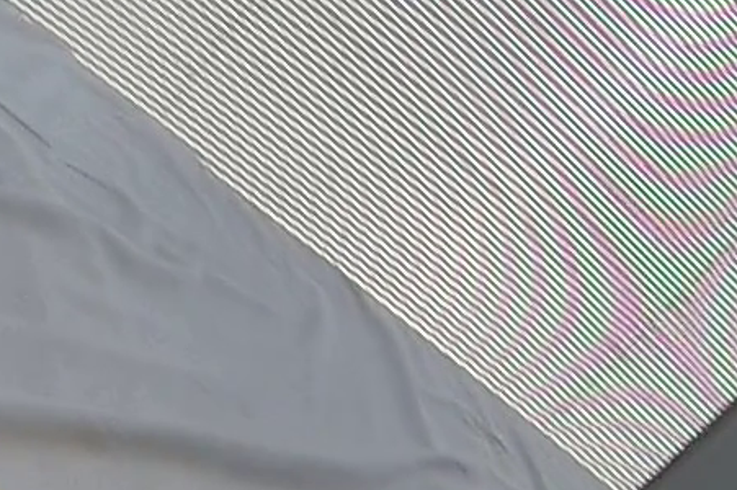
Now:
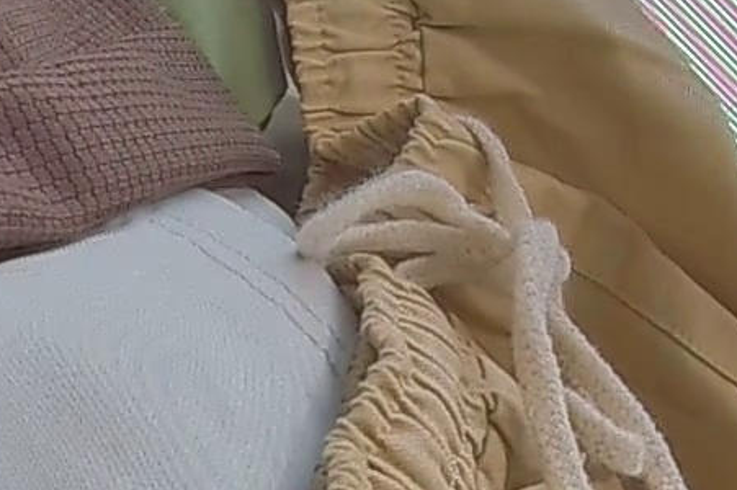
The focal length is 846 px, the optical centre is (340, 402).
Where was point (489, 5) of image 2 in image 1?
out of view
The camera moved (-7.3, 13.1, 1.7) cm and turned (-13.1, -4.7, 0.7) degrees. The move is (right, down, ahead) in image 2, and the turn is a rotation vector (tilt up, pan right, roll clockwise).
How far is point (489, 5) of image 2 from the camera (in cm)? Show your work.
Match in image 1: out of view, so can't triangulate
Depth by eye: about 17.4 cm
